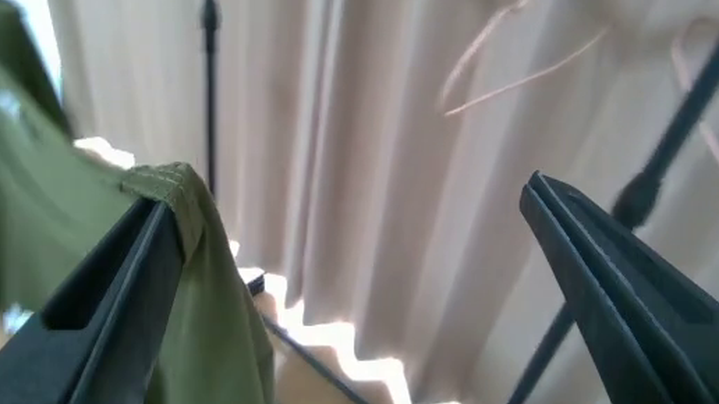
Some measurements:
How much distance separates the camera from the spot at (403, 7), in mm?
Approx. 736 mm

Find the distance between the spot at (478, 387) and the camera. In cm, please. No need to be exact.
Approx. 104 cm

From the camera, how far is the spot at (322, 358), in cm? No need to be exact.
Approx. 116 cm

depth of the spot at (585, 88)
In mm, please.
Approx. 638 mm

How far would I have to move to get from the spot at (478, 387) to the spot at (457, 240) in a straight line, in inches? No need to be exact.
Approx. 15 in

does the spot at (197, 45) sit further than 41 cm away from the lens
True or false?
True

